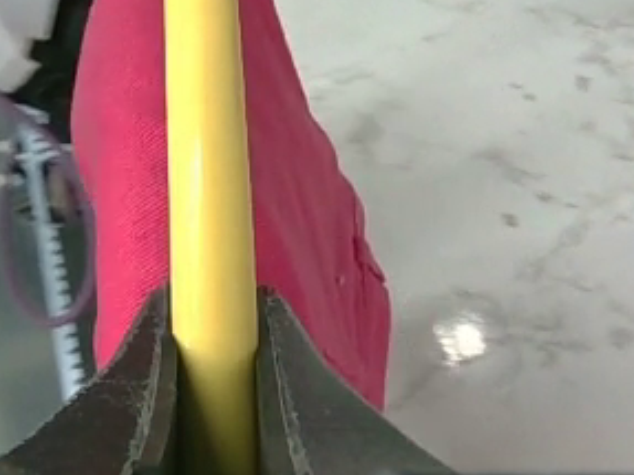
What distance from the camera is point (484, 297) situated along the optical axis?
1.750 feet

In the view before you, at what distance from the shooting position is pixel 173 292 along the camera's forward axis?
0.117 metres

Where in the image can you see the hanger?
[206, 102]

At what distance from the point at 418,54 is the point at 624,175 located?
15.9cm

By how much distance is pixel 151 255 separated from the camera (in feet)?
0.679

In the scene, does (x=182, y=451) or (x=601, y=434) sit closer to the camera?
(x=182, y=451)

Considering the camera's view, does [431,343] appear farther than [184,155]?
Yes

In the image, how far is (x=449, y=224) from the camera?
555 mm

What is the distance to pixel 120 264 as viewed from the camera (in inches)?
8.23

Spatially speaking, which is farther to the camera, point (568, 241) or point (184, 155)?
point (568, 241)

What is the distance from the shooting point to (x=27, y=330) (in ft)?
1.931

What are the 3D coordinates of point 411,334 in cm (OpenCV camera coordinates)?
(5.6, 5.8, 53.5)

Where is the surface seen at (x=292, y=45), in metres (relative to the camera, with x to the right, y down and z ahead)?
(-0.018, -0.141, 0.628)

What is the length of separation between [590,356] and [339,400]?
442 millimetres

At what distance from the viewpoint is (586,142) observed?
1.819ft

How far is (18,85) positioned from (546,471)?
369 mm

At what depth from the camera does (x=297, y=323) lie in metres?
0.126

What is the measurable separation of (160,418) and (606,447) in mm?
445
